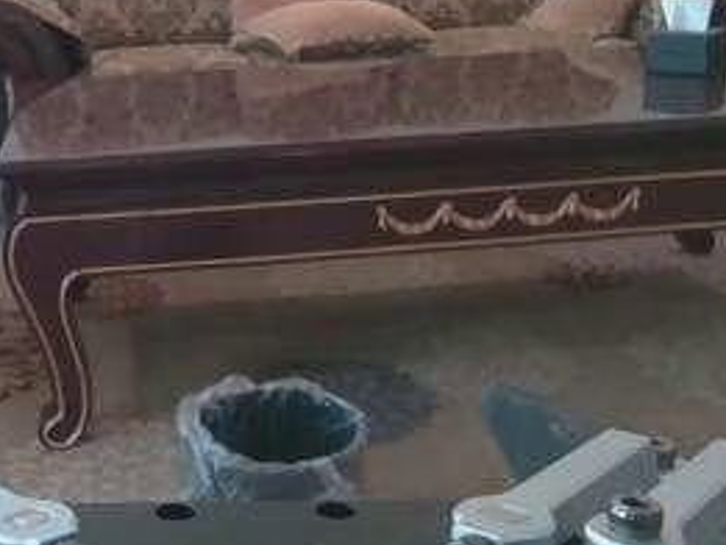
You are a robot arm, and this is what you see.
If I'm looking through this camera, how far away is the spot at pixel [376, 376]? [feet] Tell me briefly.
=> It's about 7.1 ft away.
how far behind the spot at pixel [95, 421], depth-wise, is the spot at pixel [401, 307]? [feet] Tell me briefly.
=> That's about 1.9 ft.
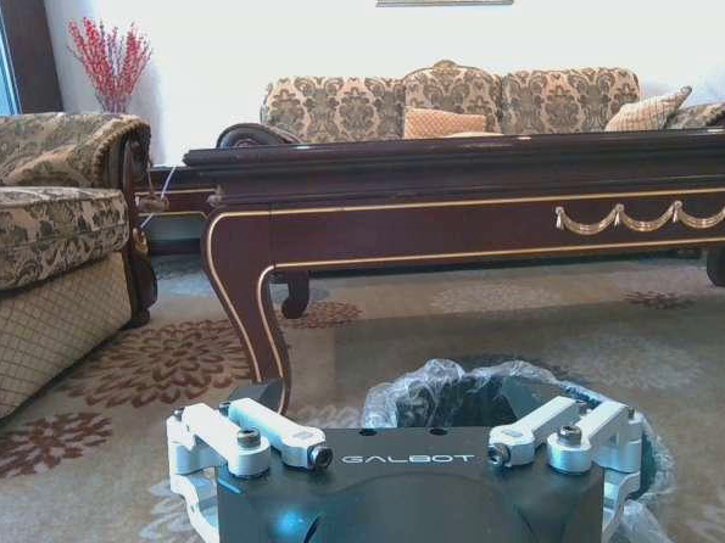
If I'm looking through this camera, how far away is the spot at pixel [151, 328]? [feet] Tell me briefly.
=> It's about 5.1 ft away.
how far behind the spot at pixel [246, 191], depth-wise, is the spot at pixel [135, 368]? [feet] Tell me briefly.
=> That's about 1.4 ft.
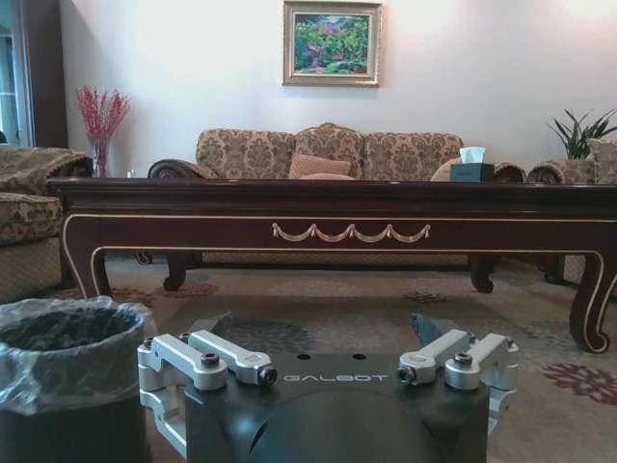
If I'm looking through this camera, how far away is the spot at pixel [434, 49]? [feet] Tell me briefly.
=> It's about 10.2 ft away.
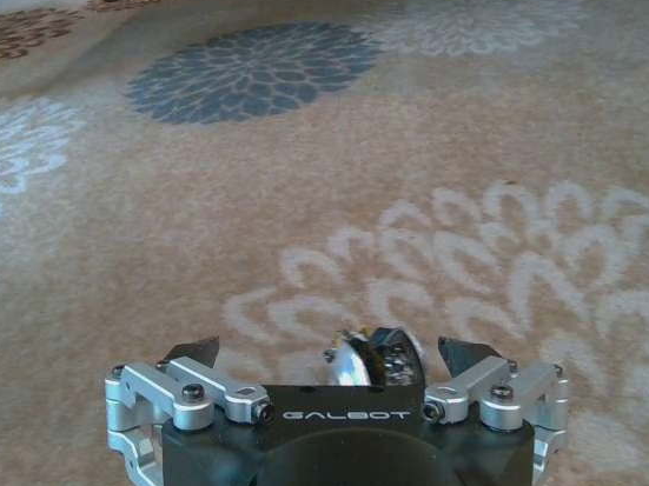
If I'm looking through this camera, how far away is the spot at pixel [423, 319]? [feet] Tell me briefly.
=> It's about 1.0 ft away.
